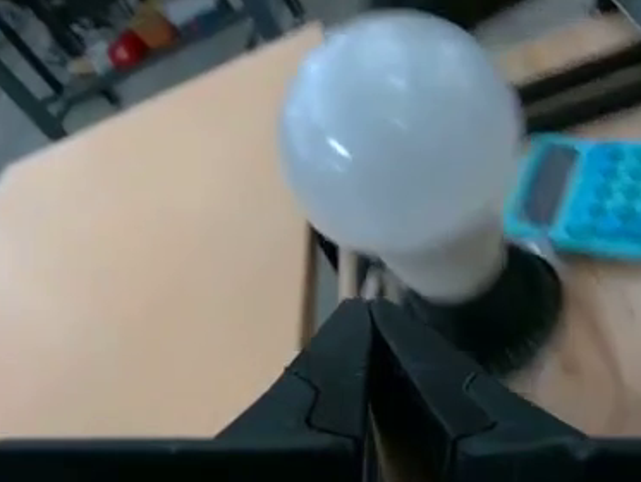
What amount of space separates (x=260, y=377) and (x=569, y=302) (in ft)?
0.798

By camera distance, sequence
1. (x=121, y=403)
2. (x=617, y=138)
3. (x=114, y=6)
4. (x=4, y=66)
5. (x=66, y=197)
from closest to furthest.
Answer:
(x=617, y=138)
(x=121, y=403)
(x=66, y=197)
(x=4, y=66)
(x=114, y=6)

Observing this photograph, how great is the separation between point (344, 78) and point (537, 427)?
0.273 ft

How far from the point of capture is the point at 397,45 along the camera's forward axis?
12.8cm

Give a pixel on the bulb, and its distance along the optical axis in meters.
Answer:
(406,150), 0.116 meters

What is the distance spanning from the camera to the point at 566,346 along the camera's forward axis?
1.197 ft

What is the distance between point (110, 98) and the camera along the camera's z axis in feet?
9.458

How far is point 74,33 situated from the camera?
283.2cm

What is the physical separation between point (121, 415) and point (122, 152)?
523 millimetres

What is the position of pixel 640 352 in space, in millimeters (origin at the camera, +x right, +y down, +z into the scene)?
(196, 68, 342)

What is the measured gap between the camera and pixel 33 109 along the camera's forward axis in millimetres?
2435

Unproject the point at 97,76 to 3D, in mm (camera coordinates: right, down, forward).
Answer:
(-1082, -794, 2652)

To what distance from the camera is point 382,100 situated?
0.386 ft

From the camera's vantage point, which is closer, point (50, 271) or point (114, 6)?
point (50, 271)

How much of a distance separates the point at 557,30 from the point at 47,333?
672mm

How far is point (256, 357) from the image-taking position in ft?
1.564

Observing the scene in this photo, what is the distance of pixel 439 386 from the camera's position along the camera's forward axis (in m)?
0.070

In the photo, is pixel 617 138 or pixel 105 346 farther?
pixel 105 346
